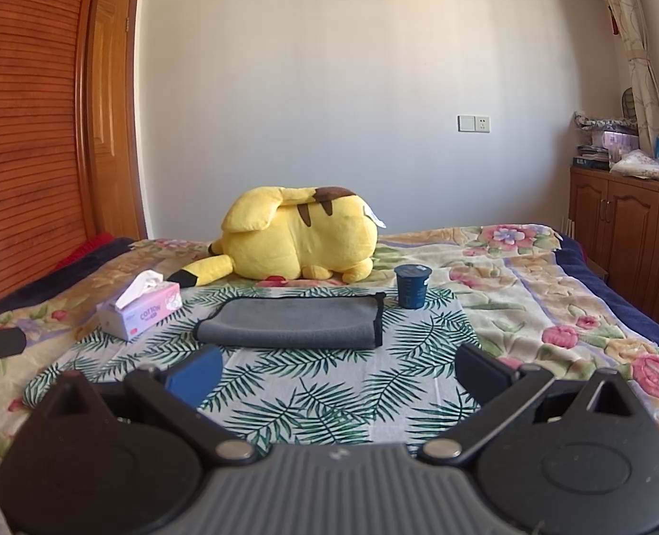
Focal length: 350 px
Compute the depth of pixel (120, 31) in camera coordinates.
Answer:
4.8 ft.
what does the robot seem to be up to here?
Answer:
maybe folding a grey cloth
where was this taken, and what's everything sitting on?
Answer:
a bedroom, on a bed
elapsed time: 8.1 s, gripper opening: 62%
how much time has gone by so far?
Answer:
8.1 seconds
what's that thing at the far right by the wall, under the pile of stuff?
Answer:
it's a brown wooden cabinet.
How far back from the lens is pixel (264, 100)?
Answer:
5.5 ft.
